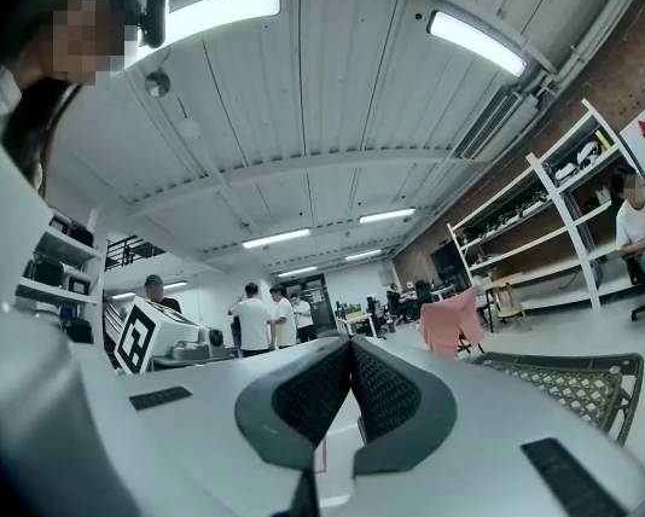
**What distance is point column 471, row 295 from the camera at?**
1.37 m

**Camera-to-point column 500, row 209 range?**
2.27 m

**Depth estimate for point column 187, row 280, please.**
4.79 m

**Which one is closer to the lens, point column 298, row 224 or point column 193, row 308, in this image?**
point column 298, row 224

**how far point column 234, row 249 from point column 471, row 295**
4.38 m

**distance from camera to point column 234, row 249?**
4.08 m

